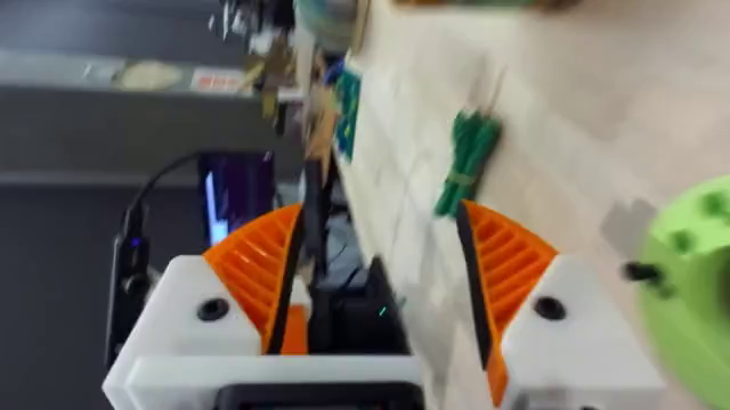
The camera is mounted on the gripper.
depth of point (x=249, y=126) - 120.1 in.
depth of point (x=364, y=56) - 30.9 in.
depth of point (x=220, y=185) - 75.1 in.
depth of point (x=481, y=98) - 14.5 in.
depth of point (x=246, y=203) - 77.1 in.
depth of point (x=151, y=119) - 115.1 in.
